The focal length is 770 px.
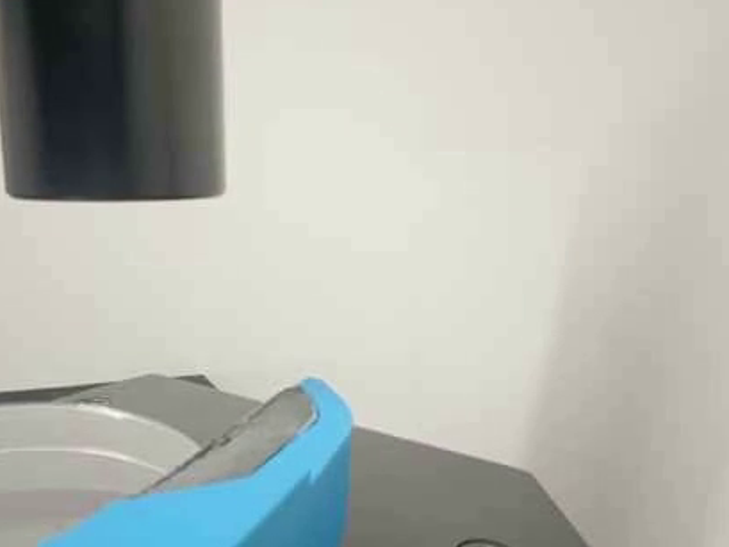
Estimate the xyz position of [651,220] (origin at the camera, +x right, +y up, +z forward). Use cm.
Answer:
(22.7, 4.1, 65.0)

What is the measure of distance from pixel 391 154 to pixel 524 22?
147 mm

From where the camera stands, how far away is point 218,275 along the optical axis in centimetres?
74.4

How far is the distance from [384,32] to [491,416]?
348 millimetres

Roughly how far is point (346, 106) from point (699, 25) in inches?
10.90

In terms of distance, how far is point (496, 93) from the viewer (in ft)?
2.204

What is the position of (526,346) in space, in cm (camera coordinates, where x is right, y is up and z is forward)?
(14.1, -6.5, 69.1)

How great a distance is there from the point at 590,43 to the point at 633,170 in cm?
10.5

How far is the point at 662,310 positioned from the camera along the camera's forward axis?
0.656m

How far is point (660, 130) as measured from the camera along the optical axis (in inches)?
25.17

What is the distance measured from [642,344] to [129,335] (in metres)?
0.480

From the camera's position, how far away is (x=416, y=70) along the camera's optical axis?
2.229 ft

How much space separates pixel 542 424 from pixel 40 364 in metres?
0.514

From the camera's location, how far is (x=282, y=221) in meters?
0.724

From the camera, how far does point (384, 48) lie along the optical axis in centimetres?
68.3

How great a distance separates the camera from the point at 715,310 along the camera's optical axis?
2.113 feet

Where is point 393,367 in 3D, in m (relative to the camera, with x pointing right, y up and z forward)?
(0.026, -0.088, 0.722)

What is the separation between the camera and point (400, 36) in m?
0.678
